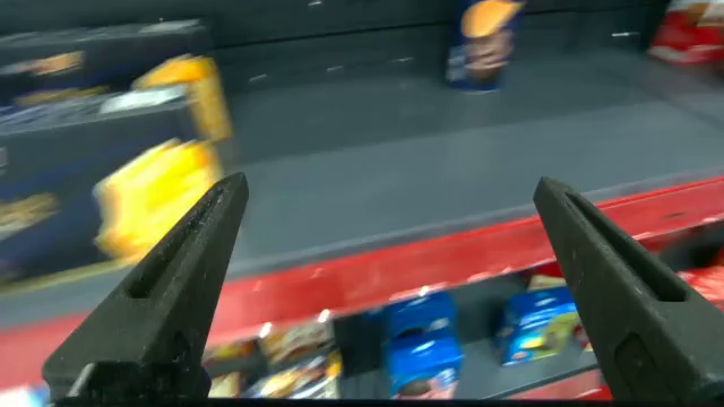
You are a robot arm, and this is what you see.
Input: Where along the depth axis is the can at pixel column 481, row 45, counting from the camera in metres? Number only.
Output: 0.394
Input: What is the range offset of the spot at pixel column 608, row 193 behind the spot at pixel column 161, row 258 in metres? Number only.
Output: 0.207
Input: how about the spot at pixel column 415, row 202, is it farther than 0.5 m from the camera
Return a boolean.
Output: False
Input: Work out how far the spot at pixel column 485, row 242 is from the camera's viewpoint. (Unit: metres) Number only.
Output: 0.264
